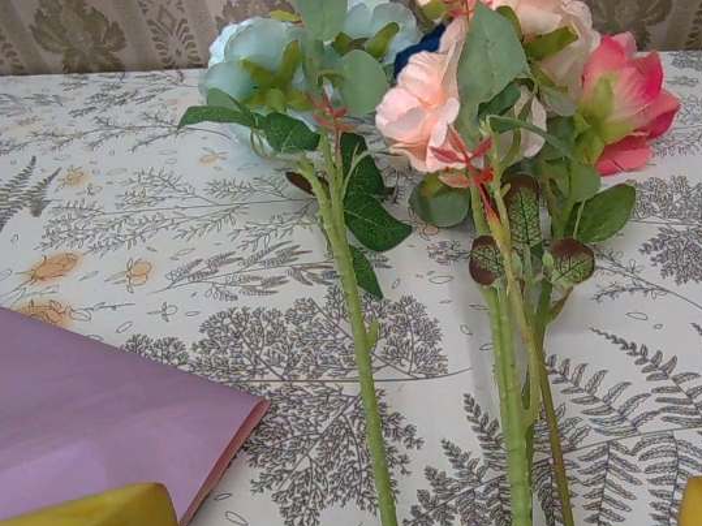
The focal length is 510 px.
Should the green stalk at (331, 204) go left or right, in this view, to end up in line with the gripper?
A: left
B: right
B: right
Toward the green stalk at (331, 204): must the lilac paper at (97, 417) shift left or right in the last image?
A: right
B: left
A: right
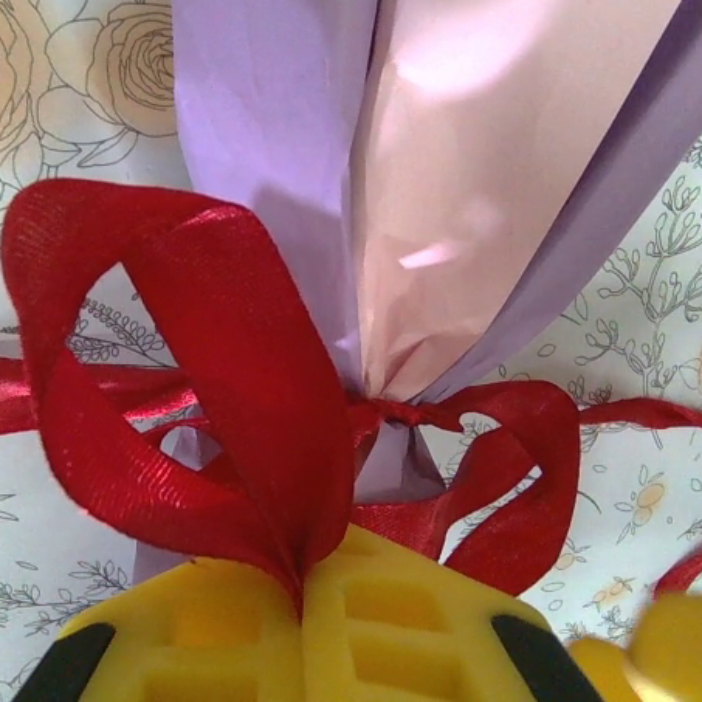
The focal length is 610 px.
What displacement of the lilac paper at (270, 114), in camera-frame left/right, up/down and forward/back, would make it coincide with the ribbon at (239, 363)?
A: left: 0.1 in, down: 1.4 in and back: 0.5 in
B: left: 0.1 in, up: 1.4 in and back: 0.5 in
A: left: 0.1 in, down: 1.4 in and back: 0.5 in
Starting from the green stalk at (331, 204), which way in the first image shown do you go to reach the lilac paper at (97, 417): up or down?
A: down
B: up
A: down
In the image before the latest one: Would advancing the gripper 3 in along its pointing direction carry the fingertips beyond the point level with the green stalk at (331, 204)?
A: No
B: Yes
A: No
